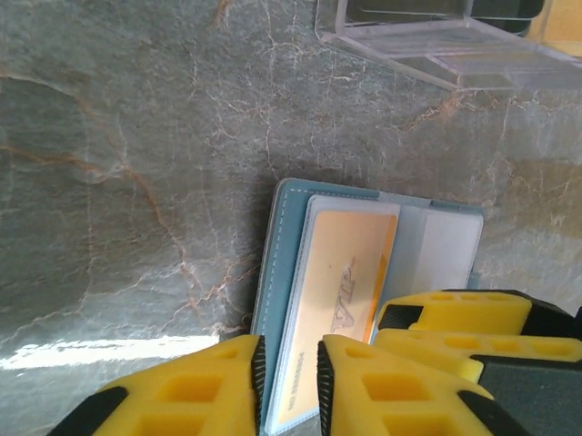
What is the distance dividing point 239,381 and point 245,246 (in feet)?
0.216

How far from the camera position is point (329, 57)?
0.130m

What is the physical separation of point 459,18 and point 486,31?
11 millimetres

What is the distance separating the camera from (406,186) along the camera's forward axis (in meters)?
0.174

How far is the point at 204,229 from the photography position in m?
0.118

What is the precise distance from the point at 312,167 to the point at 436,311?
0.277ft

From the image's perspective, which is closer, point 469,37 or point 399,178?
point 469,37

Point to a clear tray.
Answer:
(427, 49)

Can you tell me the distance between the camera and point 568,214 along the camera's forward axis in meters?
0.319

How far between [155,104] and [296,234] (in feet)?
0.199

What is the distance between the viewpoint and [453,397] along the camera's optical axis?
0.060 meters

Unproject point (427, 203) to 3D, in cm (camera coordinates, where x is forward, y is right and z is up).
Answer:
(18.4, 7.3, 0.8)

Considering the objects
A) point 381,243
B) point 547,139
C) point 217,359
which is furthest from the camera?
point 547,139

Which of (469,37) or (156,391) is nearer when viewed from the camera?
(156,391)

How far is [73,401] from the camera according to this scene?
0.106 metres

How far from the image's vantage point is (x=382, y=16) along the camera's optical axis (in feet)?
0.373

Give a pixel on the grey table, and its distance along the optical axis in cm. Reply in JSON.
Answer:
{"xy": [127, 145], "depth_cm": 9.8}

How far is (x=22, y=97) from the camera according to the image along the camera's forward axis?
0.273ft

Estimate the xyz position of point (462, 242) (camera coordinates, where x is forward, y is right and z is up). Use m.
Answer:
(0.192, 0.095, -0.013)
